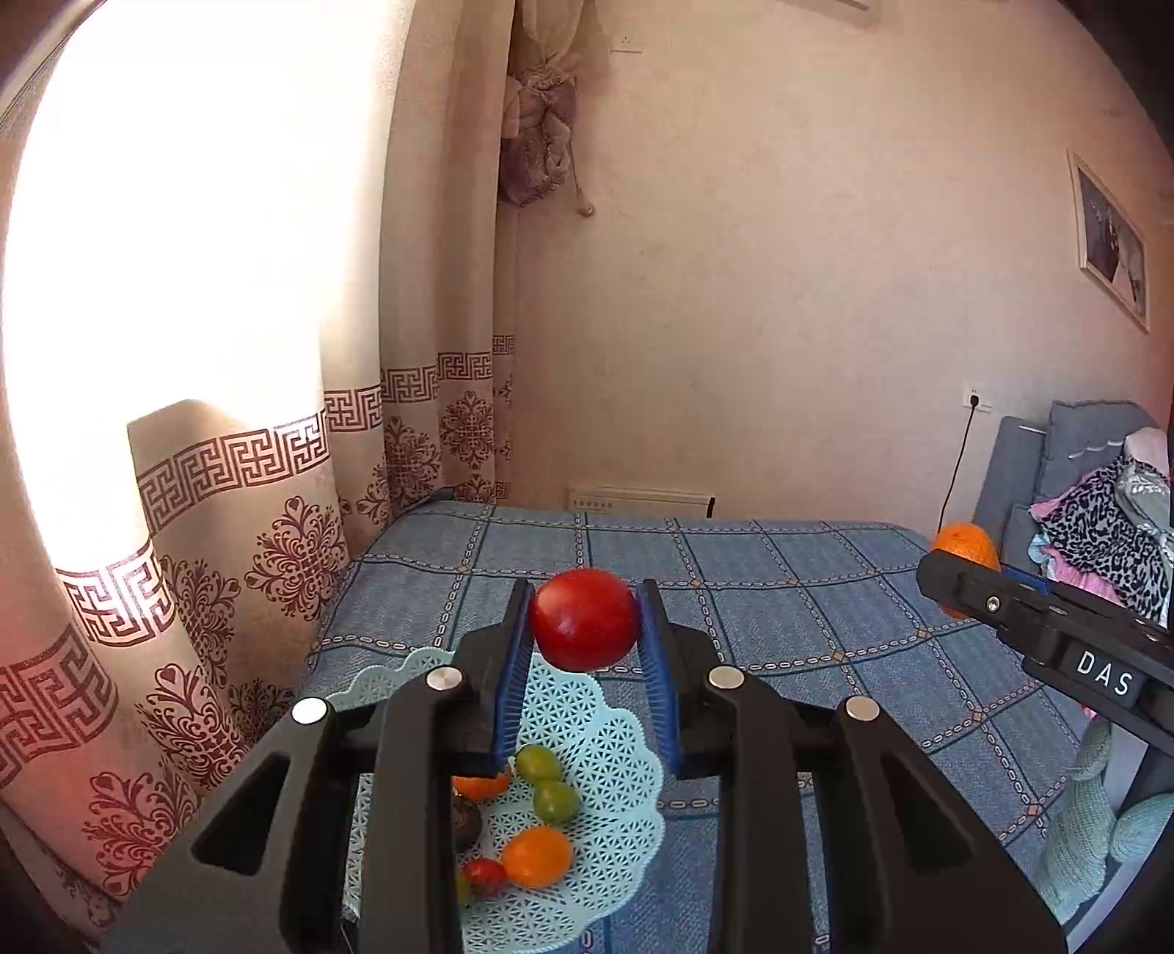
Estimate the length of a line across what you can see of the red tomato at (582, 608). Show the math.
Physical size ≈ 2.5 cm
Opposite edges: (572, 570), (598, 668)
Size in the image = √((598 − 572)² + (668 − 570)²) = 101 px
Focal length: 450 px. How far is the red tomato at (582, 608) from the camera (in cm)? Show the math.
Distance from the camera = focal length × physical size / size in the image = 450 × 2.5 / 101 = 11.1 cm
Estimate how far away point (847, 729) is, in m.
0.060
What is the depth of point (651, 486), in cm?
126.3
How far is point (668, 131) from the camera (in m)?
0.892
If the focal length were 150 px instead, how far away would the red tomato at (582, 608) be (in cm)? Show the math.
Distance from the camera = focal length × physical size / size in the image = 150 × 2.5 / 101 = 3.7 cm
